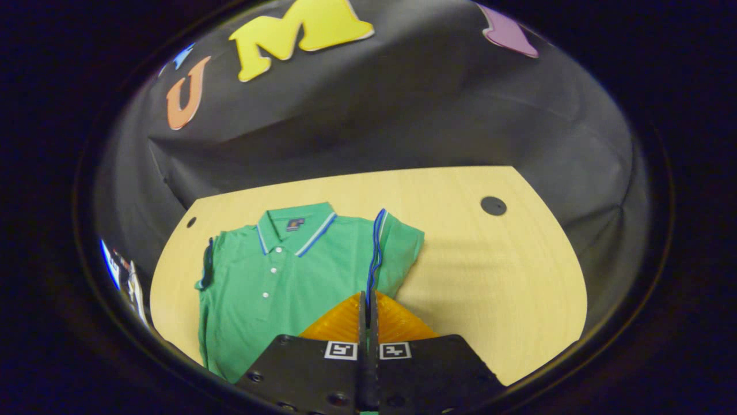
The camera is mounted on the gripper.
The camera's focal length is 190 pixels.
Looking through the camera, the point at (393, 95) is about 29.2 centimetres away.
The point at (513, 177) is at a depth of 33.2 centimetres.
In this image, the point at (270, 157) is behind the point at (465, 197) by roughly 14.3 centimetres.
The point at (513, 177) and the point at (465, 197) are 17.8 centimetres apart.
